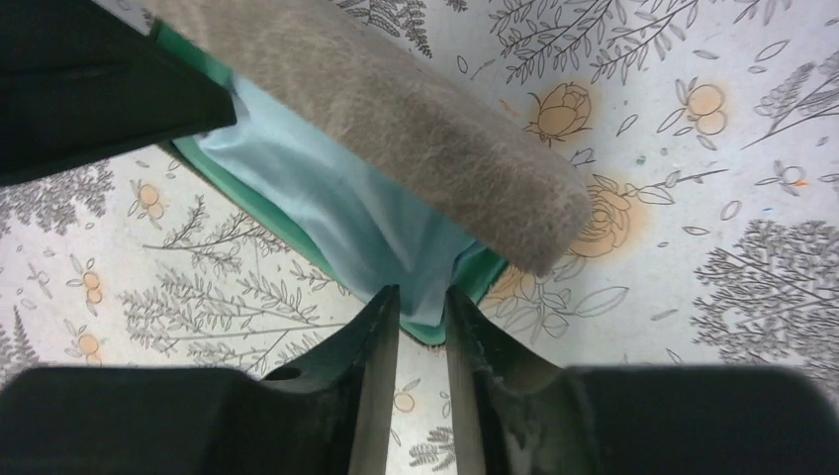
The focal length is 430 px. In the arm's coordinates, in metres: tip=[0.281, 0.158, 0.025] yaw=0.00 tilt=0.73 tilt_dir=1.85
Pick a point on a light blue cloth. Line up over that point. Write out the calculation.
Light blue cloth: at (386, 239)
Going straight down, the gripper lands at: (421, 295)
Error right in the image ≈ -0.012 m
Error up in the image ≈ 0.019 m
Image right, in the arm's axes = (cos(yaw), sin(yaw)) = (cos(0.00), sin(0.00)) = (1.000, 0.000)
Image up, in the arm's axes = (-sin(yaw), cos(yaw)) = (0.000, 1.000)
Move = error right × image right + error up × image up = -0.012 × (1.000, 0.000) + 0.019 × (0.000, 1.000) = (-0.012, 0.019) m
Goal = tip + move = (0.281, 0.158) + (-0.012, 0.019) = (0.269, 0.177) m
Length of the move = √((-0.012)² + 0.019²) = 0.022 m
Lined up before the move (within 0.02 m)? 0.022 ≥ 0.02, so no
